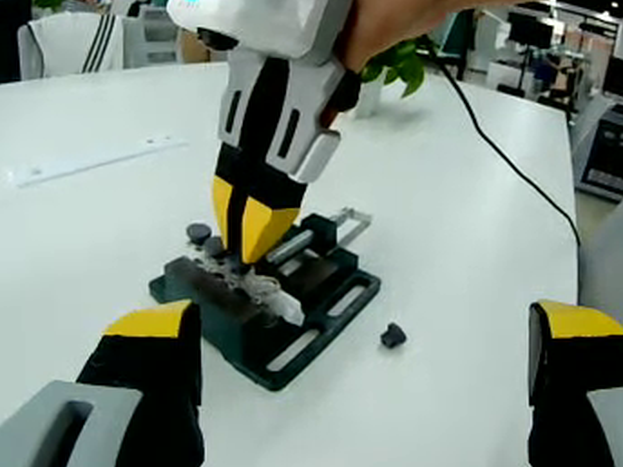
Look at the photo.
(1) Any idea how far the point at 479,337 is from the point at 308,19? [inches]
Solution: 10.9
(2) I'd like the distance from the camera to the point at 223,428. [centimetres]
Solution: 21.4
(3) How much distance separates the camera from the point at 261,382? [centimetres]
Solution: 24.5
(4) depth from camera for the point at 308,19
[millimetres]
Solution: 154
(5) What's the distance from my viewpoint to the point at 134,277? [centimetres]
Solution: 31.4
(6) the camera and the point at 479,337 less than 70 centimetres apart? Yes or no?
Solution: Yes.
